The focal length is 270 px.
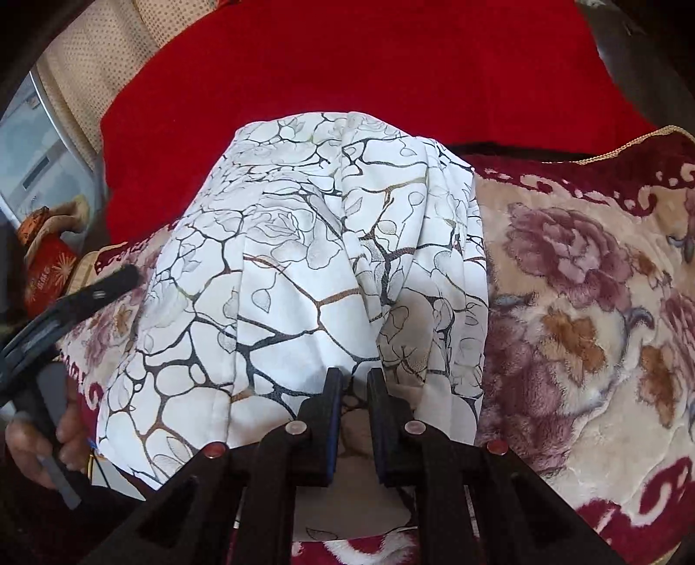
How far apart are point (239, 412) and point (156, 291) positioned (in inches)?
3.35

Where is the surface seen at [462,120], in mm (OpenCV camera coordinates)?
(160, -269, 295)

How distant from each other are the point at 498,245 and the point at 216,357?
0.217 m

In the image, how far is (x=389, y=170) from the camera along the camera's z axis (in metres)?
0.136

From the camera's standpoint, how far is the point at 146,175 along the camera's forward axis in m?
0.477

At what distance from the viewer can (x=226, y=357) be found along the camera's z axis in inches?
3.81

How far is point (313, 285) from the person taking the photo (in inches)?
4.10

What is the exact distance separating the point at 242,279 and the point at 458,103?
39.4 centimetres

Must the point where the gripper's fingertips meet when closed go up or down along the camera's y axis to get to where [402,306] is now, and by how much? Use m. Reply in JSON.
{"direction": "up", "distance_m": 0.036}

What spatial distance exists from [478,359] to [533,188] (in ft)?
0.778

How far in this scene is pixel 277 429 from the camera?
0.073 metres

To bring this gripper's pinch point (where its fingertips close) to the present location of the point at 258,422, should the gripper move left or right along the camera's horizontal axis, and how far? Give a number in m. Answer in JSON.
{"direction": "left", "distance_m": 0.036}

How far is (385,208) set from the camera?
0.424 ft

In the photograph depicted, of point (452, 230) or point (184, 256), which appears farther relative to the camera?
point (452, 230)

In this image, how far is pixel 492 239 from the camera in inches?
8.03

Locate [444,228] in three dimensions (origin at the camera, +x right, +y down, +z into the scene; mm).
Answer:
(53, -45, 144)

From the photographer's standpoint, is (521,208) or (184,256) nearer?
(184,256)

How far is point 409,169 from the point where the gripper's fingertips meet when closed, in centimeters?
11.8

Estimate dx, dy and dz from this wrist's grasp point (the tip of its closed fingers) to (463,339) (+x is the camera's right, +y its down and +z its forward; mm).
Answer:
(61, -18, 10)

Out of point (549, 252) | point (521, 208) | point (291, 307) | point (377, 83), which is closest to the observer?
point (291, 307)

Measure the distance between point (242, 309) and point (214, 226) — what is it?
5.7 centimetres

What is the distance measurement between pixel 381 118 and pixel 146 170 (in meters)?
0.601

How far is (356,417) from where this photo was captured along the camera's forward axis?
0.323 feet

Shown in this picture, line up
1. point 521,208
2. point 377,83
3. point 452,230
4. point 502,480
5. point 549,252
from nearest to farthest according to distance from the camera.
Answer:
point 502,480 → point 452,230 → point 549,252 → point 521,208 → point 377,83

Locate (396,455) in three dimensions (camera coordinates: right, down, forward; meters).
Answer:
(0.013, 0.042, 0.067)

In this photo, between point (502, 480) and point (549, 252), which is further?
point (549, 252)

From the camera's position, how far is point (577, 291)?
0.154m
